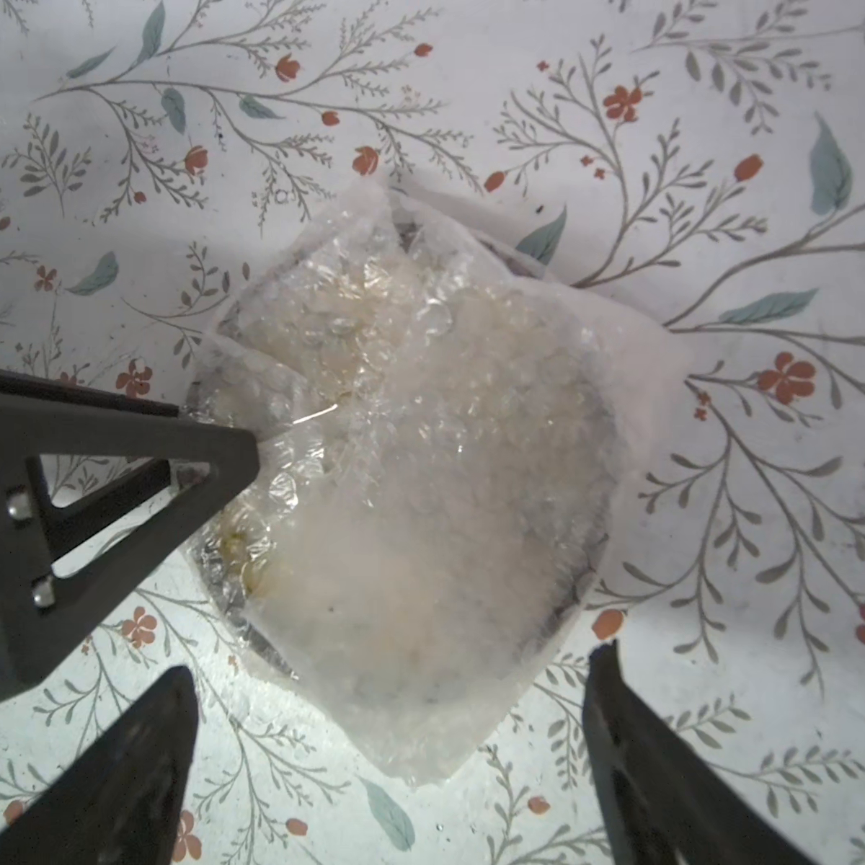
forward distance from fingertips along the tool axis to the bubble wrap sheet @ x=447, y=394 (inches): 3
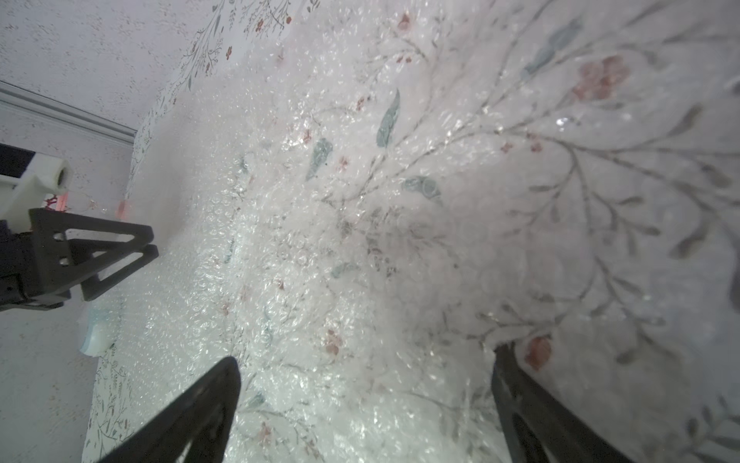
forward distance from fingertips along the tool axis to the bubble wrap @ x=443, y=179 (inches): 2
